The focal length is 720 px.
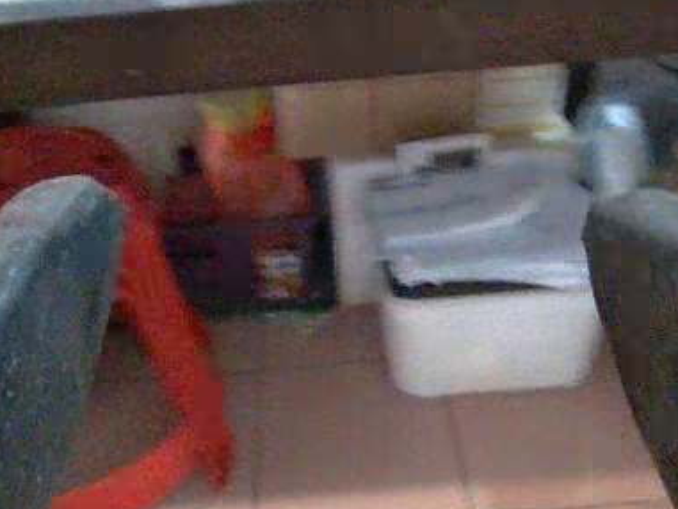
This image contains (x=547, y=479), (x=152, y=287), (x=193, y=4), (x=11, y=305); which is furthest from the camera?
(x=547, y=479)

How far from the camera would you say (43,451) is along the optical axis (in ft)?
0.24

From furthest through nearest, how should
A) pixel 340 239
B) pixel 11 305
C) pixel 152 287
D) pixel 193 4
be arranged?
pixel 340 239 > pixel 152 287 > pixel 193 4 > pixel 11 305

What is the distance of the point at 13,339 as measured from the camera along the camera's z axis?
0.07m

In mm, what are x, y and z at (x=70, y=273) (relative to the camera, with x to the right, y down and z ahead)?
(-30, 2, 80)

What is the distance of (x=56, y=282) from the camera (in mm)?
76

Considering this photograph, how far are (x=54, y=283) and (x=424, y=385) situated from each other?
3.355ft

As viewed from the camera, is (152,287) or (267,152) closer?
(152,287)

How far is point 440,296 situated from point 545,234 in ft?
0.54

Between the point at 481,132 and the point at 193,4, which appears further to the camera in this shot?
the point at 481,132

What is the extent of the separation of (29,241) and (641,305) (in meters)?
0.07

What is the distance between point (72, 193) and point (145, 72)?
460 mm

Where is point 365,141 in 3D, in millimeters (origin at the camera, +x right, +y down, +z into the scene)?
(41, -169, 1069)

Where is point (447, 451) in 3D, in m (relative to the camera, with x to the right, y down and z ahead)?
(0.149, 0.267, 1.012)

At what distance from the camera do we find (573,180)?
1.07 meters

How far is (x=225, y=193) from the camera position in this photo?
3.717ft

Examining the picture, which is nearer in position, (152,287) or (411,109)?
(152,287)

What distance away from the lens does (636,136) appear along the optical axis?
3.558 feet

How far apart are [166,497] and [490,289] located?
511mm

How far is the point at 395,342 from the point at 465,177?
0.26 meters

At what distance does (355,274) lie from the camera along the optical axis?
121.2cm

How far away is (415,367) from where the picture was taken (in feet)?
3.41

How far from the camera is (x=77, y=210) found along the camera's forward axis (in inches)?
3.39
